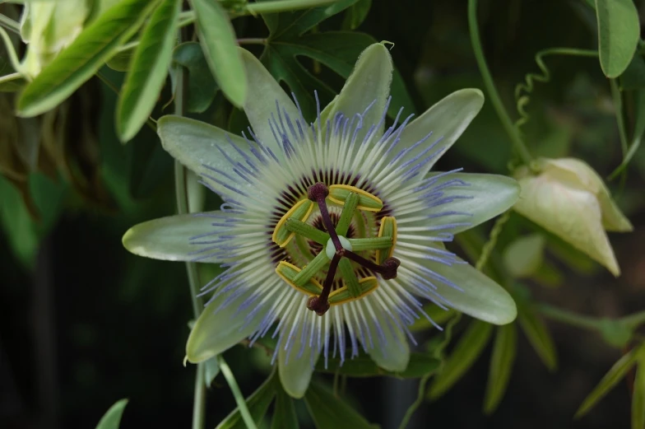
Operator: How broad is the star-shaped petal arrangement at (x=331, y=221)?
Robot: 83mm
Operator: Can the hand, opened 10mm, get around the flower center at (x=336, y=247)?
Robot: no
Operator: How wide is the pale green bud at (x=572, y=206) from the gripper's point of view?
Robot: 17mm
